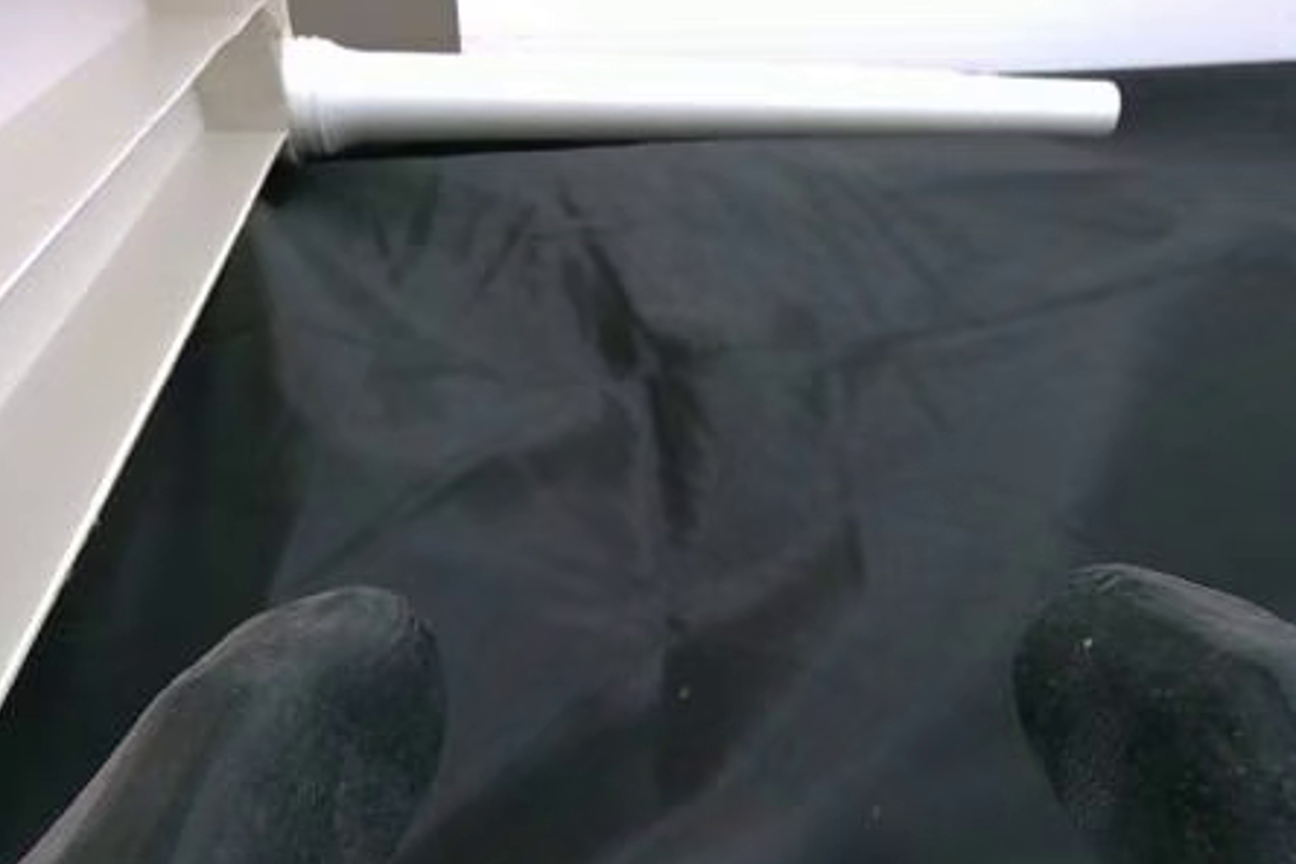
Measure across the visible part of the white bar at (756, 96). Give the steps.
Actual size: about 35.1 cm
Endpoints: (290, 96), (1116, 96)
Size in the image = 1116 - 290 = 826 px
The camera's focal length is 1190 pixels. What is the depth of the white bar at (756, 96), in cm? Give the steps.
Distance from the camera = focal length * actual size / size in the image = 1190 * 35.1 / 826 = 50.6 cm
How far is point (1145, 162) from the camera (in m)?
0.501
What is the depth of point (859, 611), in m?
0.239
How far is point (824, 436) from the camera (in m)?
0.302
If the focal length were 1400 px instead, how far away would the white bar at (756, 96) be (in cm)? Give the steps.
Distance from the camera = focal length * actual size / size in the image = 1400 * 35.1 / 826 = 59.5 cm
